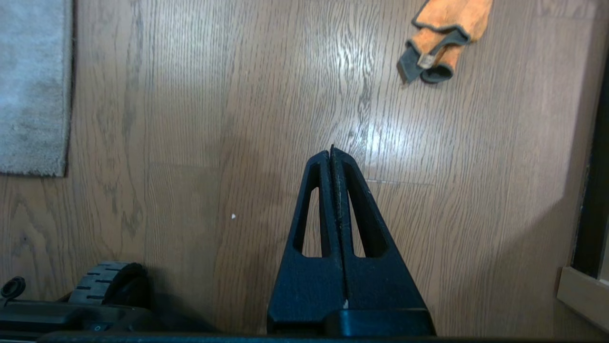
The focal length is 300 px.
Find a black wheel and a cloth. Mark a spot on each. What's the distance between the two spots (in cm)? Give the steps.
Black wheel: at (115, 285), depth ≈ 45.5 cm
Cloth: at (451, 20), depth ≈ 47.2 cm
Difference in the image plane ≈ 66.1 cm
Depth difference = 47.2 − 45.5 = 1.7 cm
Distance = √(difference in the image plane² + depth difference²) = √(66.1² + 1.7²) = 66.1 cm
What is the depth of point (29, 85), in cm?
51.6
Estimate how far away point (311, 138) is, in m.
0.520
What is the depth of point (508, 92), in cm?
50.9
